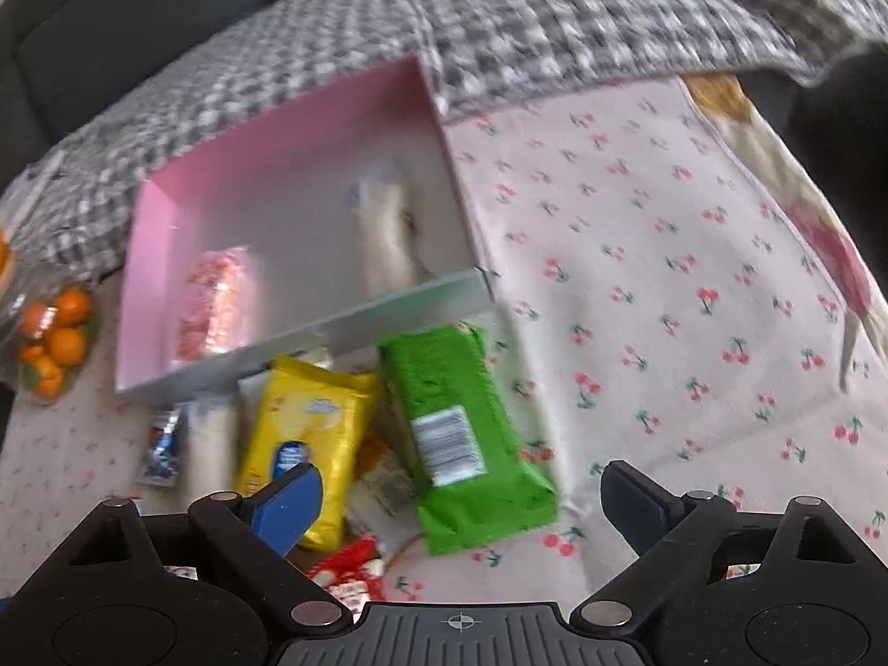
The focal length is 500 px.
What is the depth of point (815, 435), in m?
0.193
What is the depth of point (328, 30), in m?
0.438
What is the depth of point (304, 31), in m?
0.470
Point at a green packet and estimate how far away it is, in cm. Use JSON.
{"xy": [462, 435], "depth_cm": 19.8}
